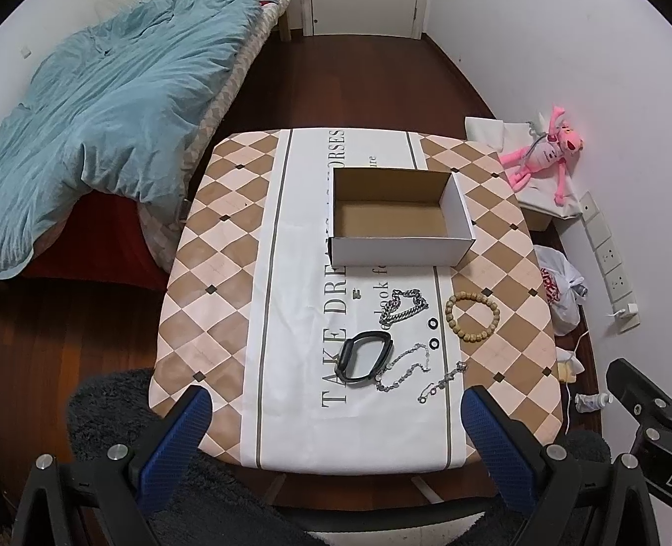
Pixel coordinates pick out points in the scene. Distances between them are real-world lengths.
How long would a straight line from point (143, 215) to point (363, 79) be? About 1.492 m.
Work out whether point (463, 260) or point (363, 79) is the more distant one. Point (363, 79) is the more distant one.
What's the depth to point (586, 349)? Depth: 0.707 m.
